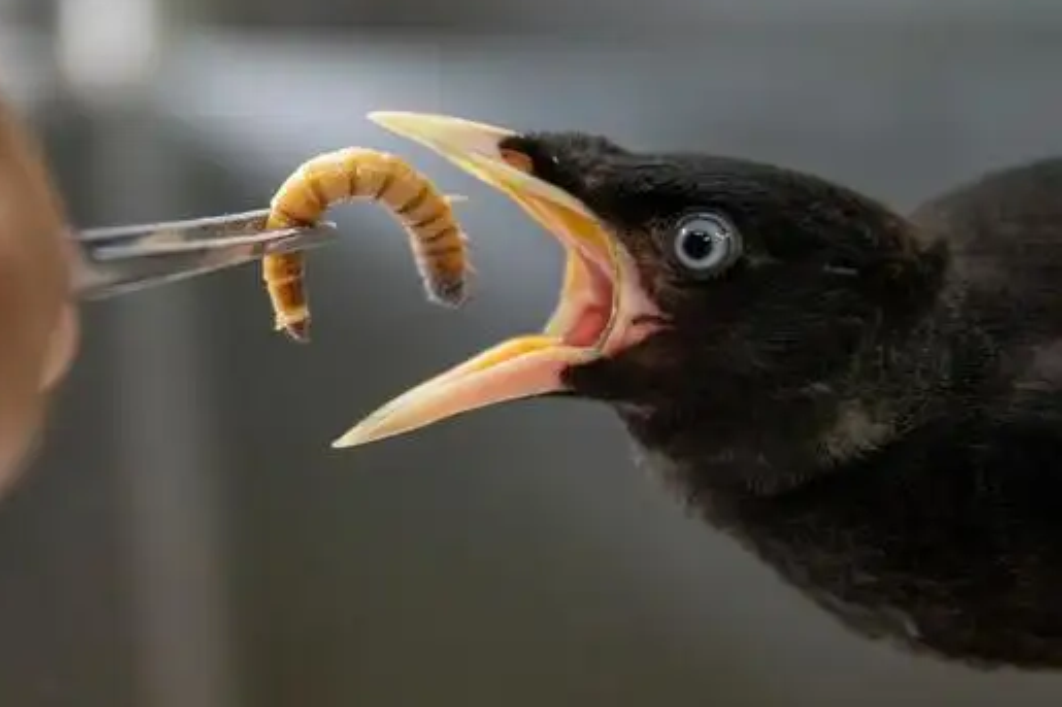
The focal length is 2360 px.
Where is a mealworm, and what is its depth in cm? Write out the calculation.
Pixel: (370, 186)
Endpoints: (271, 227), (454, 215)
Span in the image = √((454 - 271)² + (227 - 215)²) = 183 px
Real span ≈ 2.2 cm
Depth = focal length × real span / span in the image = 2360 × 2.2 / 183 = 28.4 cm
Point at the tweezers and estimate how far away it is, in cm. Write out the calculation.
Pixel: (180, 250)
Endpoints: (77, 268), (335, 227)
Span in the image = √((335 - 77)² + (268 - 227)²) = 261 px
Real span ≈ 2.9 cm
Depth = focal length × real span / span in the image = 2360 × 2.9 / 261 = 26.2 cm
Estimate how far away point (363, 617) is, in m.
0.36
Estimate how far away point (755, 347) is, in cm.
27.7
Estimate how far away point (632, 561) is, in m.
0.33
